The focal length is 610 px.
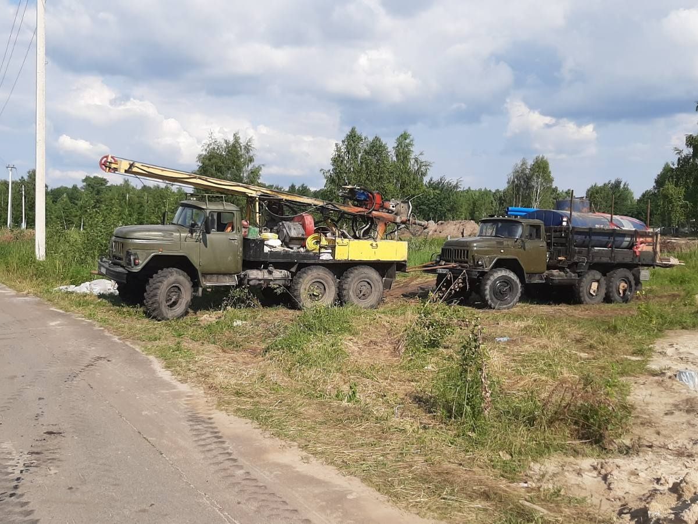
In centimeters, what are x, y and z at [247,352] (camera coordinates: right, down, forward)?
(-144, 128, 868)

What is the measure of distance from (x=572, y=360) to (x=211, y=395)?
483cm

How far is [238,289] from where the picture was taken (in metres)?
12.1

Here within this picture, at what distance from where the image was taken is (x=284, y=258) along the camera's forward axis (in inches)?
494

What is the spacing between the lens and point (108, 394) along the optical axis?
21.3 feet

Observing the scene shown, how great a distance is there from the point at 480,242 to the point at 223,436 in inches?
390

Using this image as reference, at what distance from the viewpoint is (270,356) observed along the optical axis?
8.19 m

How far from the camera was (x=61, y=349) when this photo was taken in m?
8.48

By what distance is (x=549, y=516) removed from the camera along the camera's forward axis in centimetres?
406

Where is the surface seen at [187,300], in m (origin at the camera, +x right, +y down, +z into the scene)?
(-2.97, 0.70, 11.18)

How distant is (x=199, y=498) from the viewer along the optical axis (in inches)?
163

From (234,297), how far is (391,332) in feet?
12.6

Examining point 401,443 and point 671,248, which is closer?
point 401,443

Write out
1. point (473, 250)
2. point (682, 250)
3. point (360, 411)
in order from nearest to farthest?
1. point (360, 411)
2. point (473, 250)
3. point (682, 250)

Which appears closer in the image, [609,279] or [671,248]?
[609,279]

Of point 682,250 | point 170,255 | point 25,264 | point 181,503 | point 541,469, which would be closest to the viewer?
point 181,503

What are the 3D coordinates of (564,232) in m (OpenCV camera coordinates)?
(5.26, -0.73, 15.24)

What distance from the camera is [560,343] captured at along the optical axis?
9.54m

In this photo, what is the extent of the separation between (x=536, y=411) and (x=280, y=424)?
242 centimetres

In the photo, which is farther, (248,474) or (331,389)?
(331,389)

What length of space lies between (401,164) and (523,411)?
29943mm

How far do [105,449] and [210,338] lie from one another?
4579 mm

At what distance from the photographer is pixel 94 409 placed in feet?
19.6
